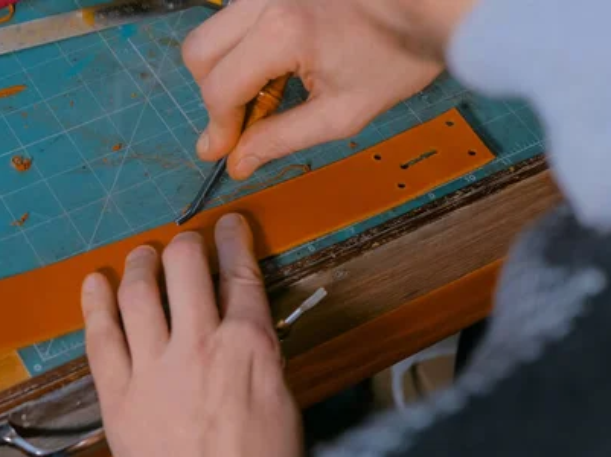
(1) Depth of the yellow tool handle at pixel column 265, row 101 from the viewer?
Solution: I'd say 657 millimetres.
